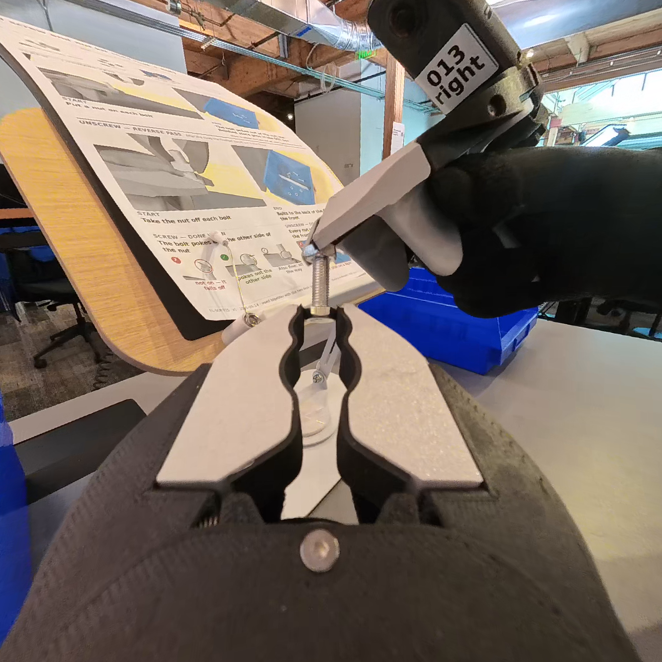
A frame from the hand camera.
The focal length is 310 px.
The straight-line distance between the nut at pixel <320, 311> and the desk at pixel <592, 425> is 40.4 cm.
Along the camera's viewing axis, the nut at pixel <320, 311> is 13.8 cm out.
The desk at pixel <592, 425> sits 36.9 cm from the camera.
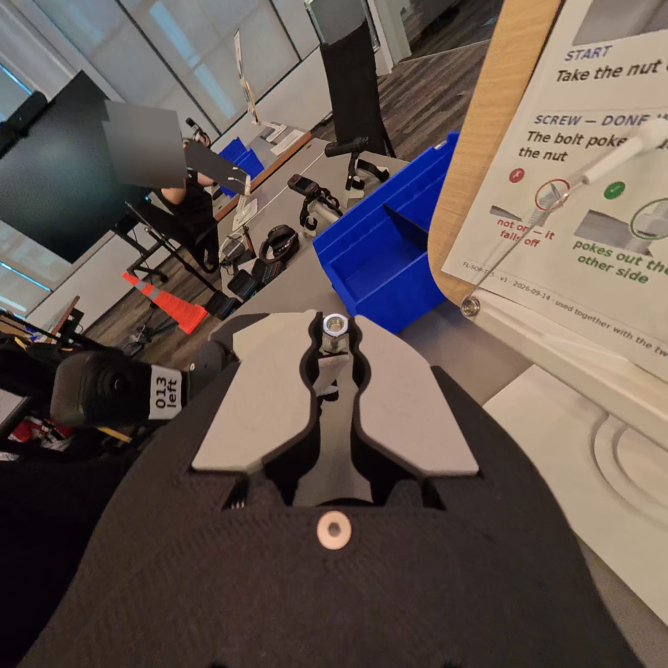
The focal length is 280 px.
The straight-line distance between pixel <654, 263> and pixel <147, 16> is 530.4 cm.
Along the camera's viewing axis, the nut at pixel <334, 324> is 14.7 cm out.
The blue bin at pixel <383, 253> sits 52.7 cm from the camera.
